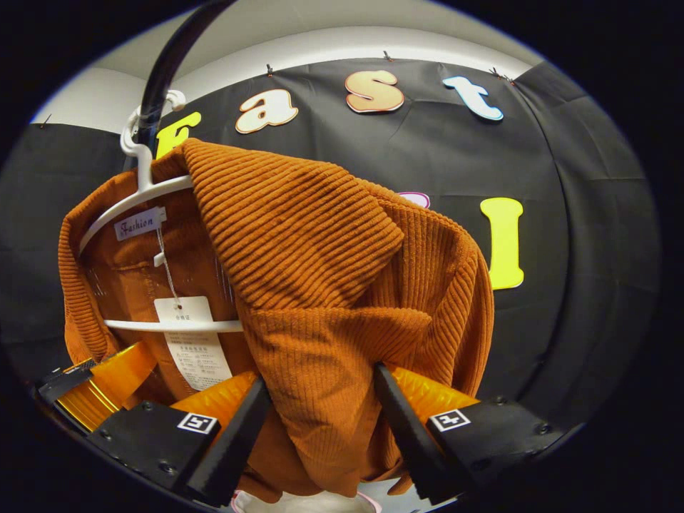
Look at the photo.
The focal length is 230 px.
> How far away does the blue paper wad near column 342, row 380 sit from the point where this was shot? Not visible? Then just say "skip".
skip
> Give me the depth of pixel column 359, row 115.
59 cm
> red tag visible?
No
